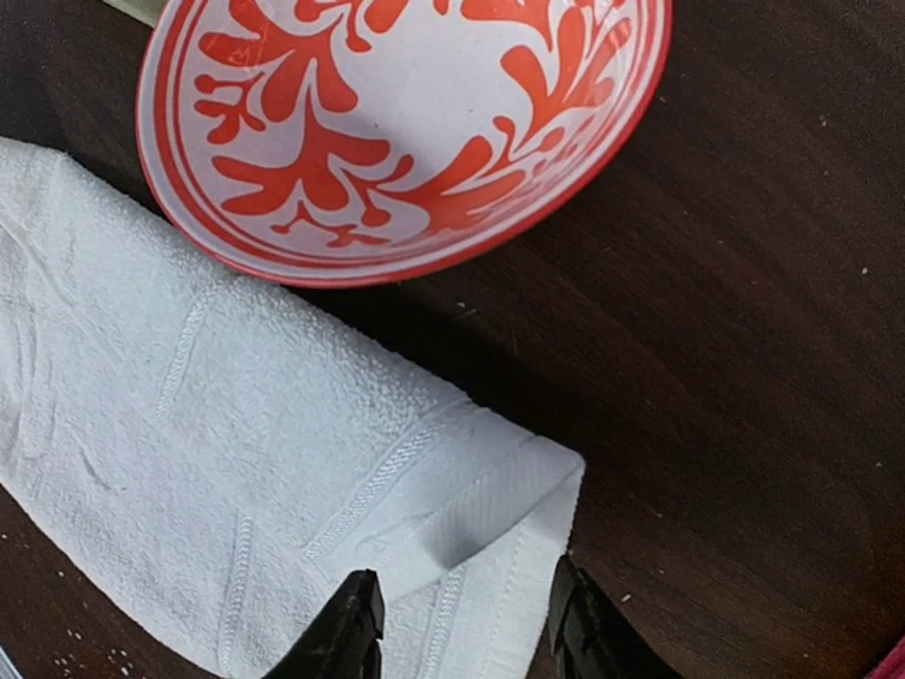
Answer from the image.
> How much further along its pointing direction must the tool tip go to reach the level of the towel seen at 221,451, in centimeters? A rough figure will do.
5 centimeters
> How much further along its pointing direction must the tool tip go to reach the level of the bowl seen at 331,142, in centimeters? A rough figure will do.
7 centimeters
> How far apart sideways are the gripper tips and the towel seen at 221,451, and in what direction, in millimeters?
80 millimeters left
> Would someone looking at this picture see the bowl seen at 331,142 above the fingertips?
yes
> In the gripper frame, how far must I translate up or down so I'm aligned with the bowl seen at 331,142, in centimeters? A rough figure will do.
9 centimeters up
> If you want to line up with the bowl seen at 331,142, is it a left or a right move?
left
